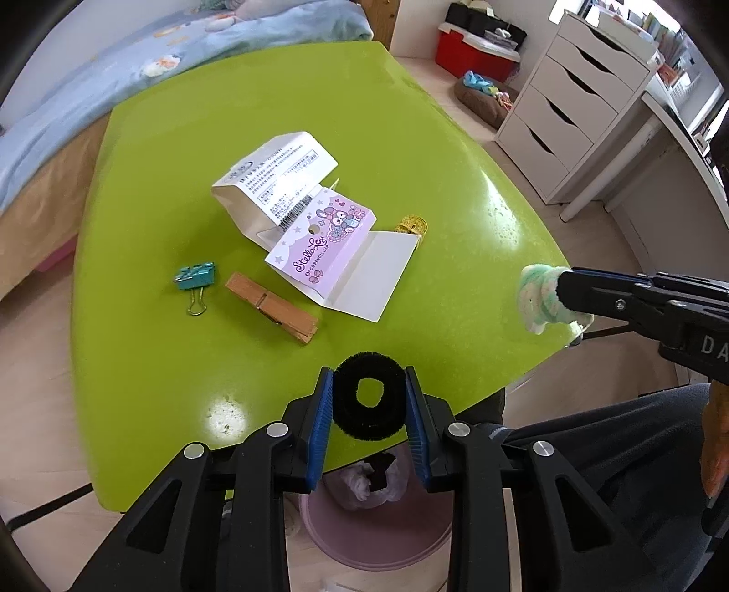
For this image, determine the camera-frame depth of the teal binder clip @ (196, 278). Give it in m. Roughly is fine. 0.15m.
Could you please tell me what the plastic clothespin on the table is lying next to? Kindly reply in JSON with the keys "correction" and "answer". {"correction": "The clothespin is wooden, not plastic.", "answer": "It is lying between a binder clip and an opened card package."}
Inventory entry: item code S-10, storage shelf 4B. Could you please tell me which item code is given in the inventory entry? The item code is S-10.
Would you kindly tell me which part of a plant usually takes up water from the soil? The roots usually take up water from the soil.
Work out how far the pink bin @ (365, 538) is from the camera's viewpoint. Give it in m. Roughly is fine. The pink bin @ (365, 538) sits about 0.32m away.
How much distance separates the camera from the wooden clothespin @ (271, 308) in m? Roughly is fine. The camera is 0.15m from the wooden clothespin @ (271, 308).
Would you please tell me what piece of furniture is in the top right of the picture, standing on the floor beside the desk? It is a white drawer unit.
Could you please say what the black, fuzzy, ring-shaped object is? A black hair tie, by its look
